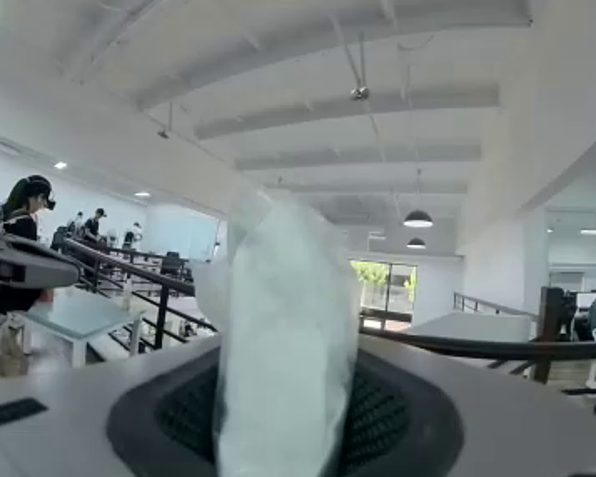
the spot at (439, 75) depth estimate	252 cm
nearest to cam (the spot at (508, 110)|the spot at (376, 104))	the spot at (508, 110)
nearest pick (the spot at (267, 22), the spot at (500, 210))	the spot at (267, 22)
shallower of the spot at (521, 104) and the spot at (112, 72)	the spot at (521, 104)
distance the spot at (439, 75) to the spot at (521, 104)	105 cm
